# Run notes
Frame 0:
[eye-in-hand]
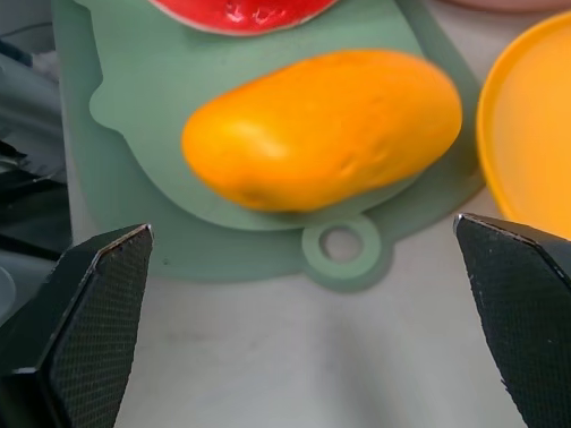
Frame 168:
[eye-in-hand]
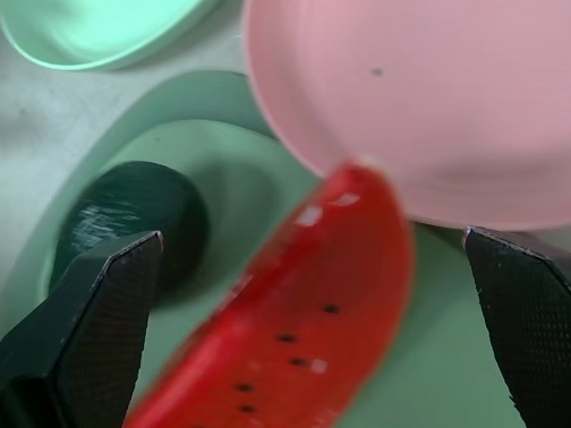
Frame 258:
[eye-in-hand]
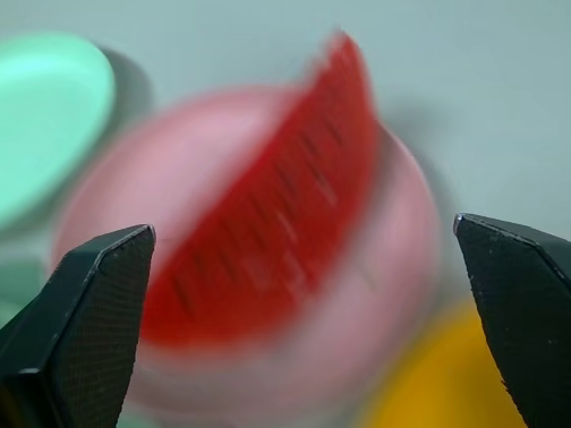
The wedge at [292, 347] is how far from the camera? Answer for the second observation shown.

13.0 cm.

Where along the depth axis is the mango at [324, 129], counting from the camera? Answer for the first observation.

15.7 cm.

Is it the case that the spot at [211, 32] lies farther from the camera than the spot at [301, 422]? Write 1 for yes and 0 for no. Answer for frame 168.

1

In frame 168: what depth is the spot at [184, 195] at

17.3 cm.

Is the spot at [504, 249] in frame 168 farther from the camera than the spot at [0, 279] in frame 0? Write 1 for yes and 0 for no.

0

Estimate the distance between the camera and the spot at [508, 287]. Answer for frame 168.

8.5 cm.

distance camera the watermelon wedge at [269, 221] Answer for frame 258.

19.1 cm.

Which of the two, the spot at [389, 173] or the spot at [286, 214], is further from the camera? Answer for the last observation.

The spot at [389, 173].

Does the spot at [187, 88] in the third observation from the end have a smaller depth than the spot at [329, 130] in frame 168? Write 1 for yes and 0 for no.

0

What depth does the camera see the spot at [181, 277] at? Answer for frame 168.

17.8 cm.

